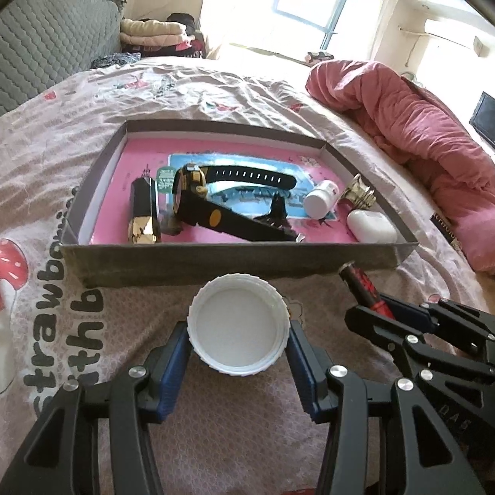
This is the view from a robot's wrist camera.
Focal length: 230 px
**camera frame is x right, y up, z backward. where is the white lid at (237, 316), in mm?**
-1, -24, -111

